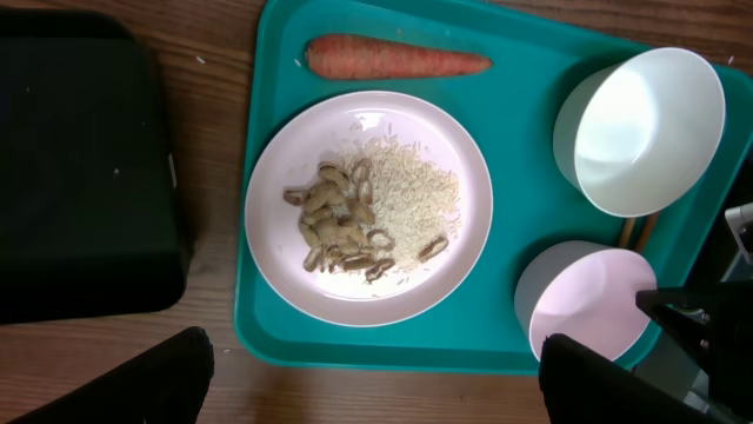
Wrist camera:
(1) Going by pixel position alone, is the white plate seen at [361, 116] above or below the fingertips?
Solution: In the 2D image, the white plate seen at [361, 116] is above the fingertips.
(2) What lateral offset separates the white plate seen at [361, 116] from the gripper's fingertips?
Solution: The arm's lateral step to align the jaws with the white plate seen at [361, 116] is 11mm left.
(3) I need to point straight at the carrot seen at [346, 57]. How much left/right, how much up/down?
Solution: To point right at the carrot seen at [346, 57], I need to shift 20mm left and 55mm up.
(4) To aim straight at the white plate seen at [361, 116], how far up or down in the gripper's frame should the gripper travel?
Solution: In the eye-in-hand camera, the up/down gap between the gripper's aim and the white plate seen at [361, 116] is 15mm up.
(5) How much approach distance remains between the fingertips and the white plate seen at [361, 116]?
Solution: In the pointing direction, the distance still to close between the jaws and the white plate seen at [361, 116] is 204mm.
